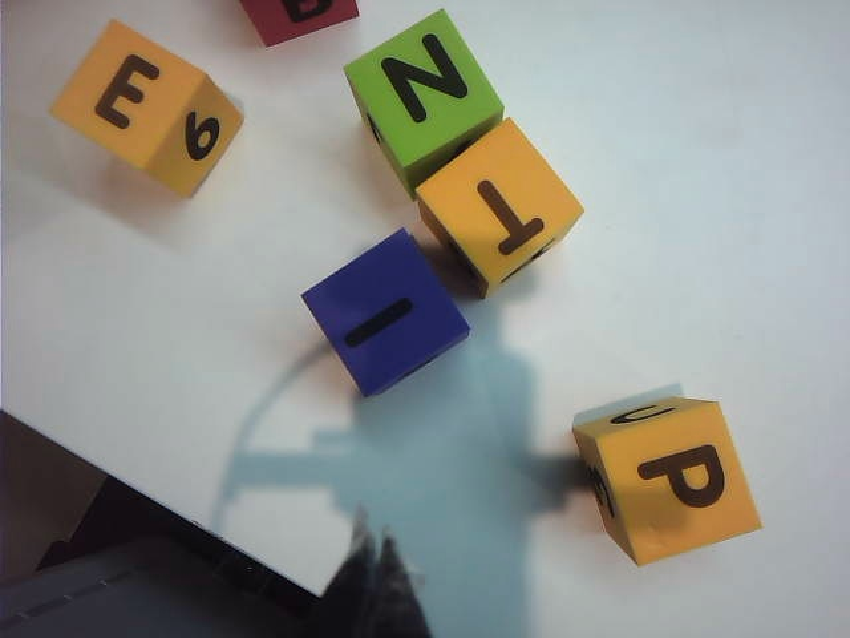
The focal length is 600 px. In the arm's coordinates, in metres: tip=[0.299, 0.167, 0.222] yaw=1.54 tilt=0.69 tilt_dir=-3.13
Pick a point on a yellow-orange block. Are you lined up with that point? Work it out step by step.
Yellow-orange block: at (671, 477)
Where the gripper would land if it went straight down: (431, 453)
Gap right in the image ≈ 0.095 m
Gap up in the image ≈ -0.002 m
Image right, in the arm's axes = (cos(yaw), sin(yaw)) = (cos(1.54), sin(1.54)) = (0.031, 1.000)
Image up, in the arm's axes = (-sin(yaw), cos(yaw)) = (-1.000, 0.031)
Move = gap right × image right + gap up × image up = 0.095 × (0.031, 1.000) + (-0.002) × (-1.000, 0.031) = (0.005, 0.095) m
Goal = tip + move = (0.299, 0.167) + (0.005, 0.095) = (0.304, 0.262) m
Length of the move = √(0.005² + 0.095²) = 0.095 m
Lined up (within 0.02 m)? 0.095 ≥ 0.02, so no
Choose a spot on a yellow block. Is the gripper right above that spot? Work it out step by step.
Yellow block: at (146, 108)
Where the gripper would land if it went straight down: (431, 453)
Gap right in the image ≈ -0.122 m
Gap up in the image ≈ 0.144 m
Image right, in the arm's axes = (cos(yaw), sin(yaw)) = (cos(1.54), sin(1.54)) = (0.031, 1.000)
Image up, in the arm's axes = (-sin(yaw), cos(yaw)) = (-1.000, 0.031)
Move = gap right × image right + gap up × image up = -0.122 × (0.031, 1.000) + 0.144 × (-1.000, 0.031) = (-0.148, -0.118) m
Goal = tip + move = (0.299, 0.167) + (-0.148, -0.118) = (0.151, 0.049) m
Length of the move = √((-0.148)² + (-0.118)²) = 0.189 m
Lined up (within 0.02 m)? 0.189 ≥ 0.02, so no
